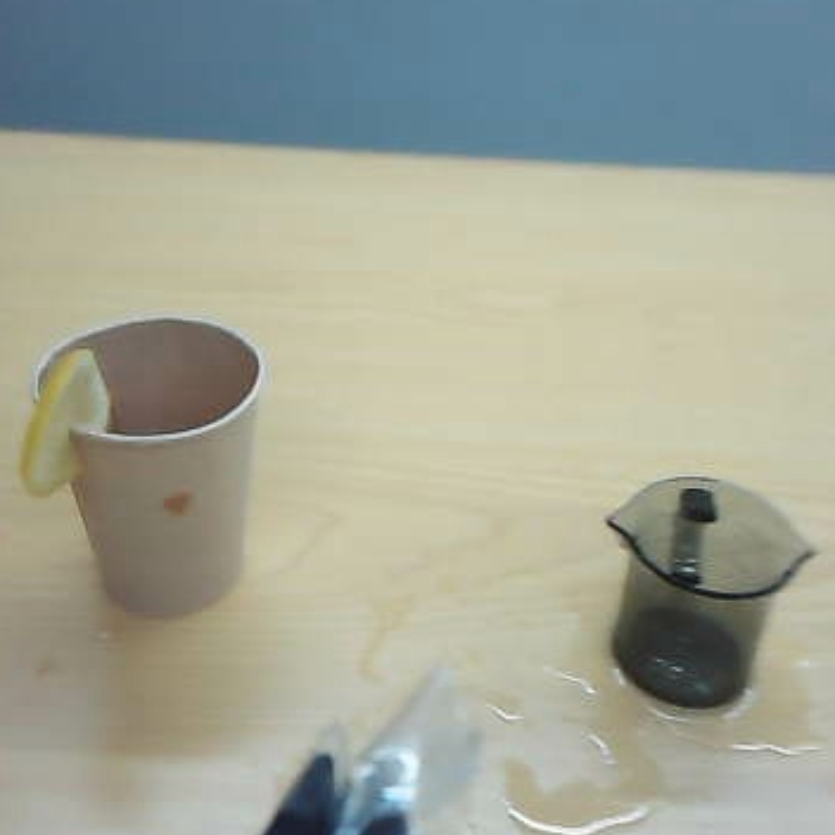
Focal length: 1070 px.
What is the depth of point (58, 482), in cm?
34.3
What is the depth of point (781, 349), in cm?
57.8
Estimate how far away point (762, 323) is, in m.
0.601
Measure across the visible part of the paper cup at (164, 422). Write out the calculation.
Actual size: about 10.6 cm
Edge pixels: (127, 321), (225, 590)
Size in pixels = sqrt((225 - 127)^2 + (590 - 321)^2) = 286 px
